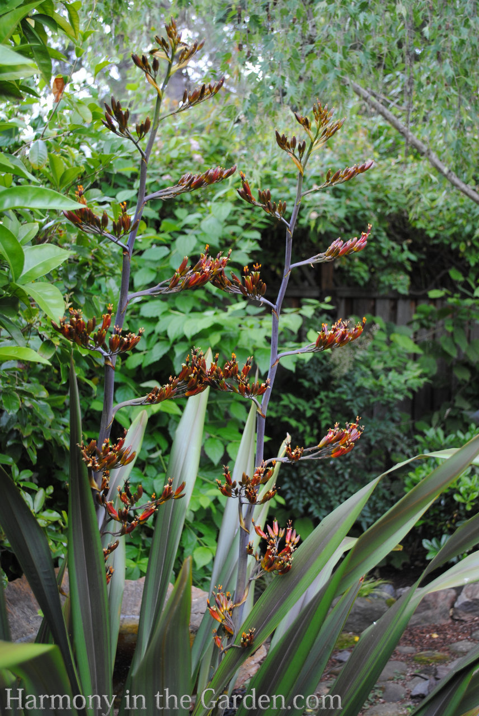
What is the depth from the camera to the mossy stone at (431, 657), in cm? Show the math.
Opposite edges: (413, 657), (449, 657)
True span across the view ≈ 14.0 cm
Span in the image = 449 − 413 = 36 px
Focal length ≈ 540 px
Depth = focal length × true span ÷ span in the image = 540 × 14.0 ÷ 36 = 210.0 cm
